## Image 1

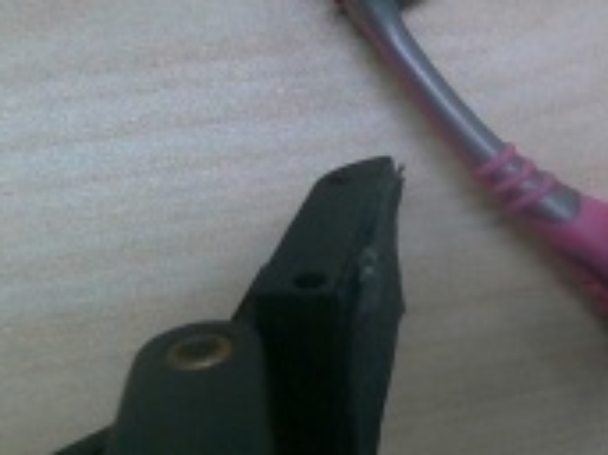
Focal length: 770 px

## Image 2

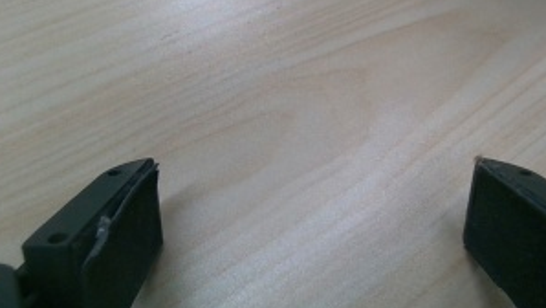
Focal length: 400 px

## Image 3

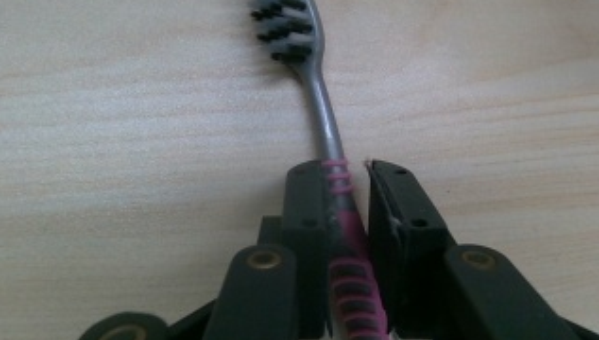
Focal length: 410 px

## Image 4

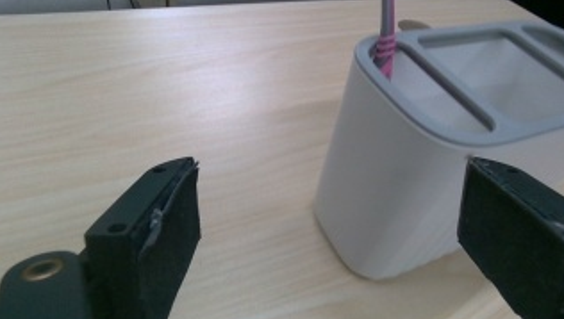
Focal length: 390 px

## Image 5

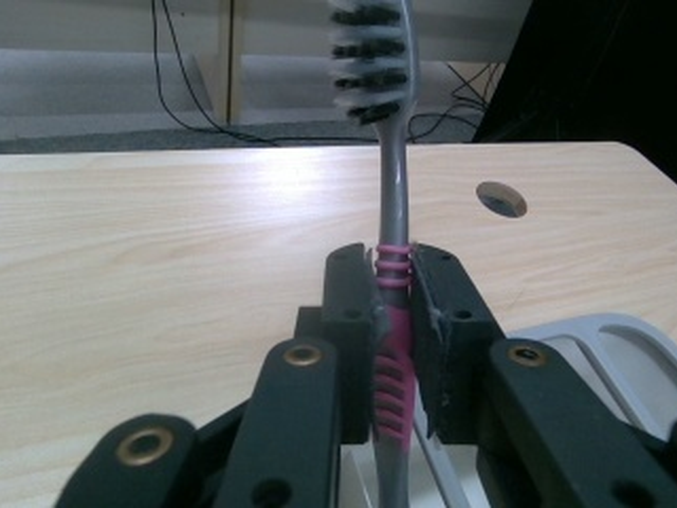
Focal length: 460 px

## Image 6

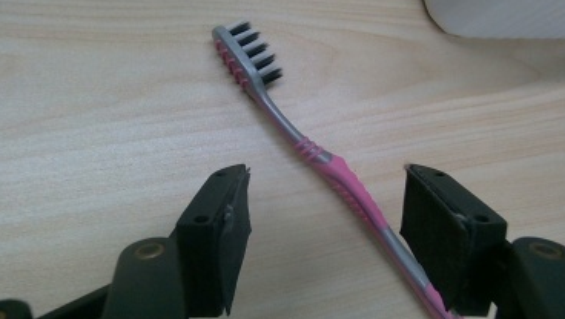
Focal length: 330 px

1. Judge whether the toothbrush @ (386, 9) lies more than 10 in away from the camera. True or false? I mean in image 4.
False
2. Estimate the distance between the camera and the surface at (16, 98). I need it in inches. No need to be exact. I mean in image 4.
11 in
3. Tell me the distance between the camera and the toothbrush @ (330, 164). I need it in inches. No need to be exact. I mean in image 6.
5 in
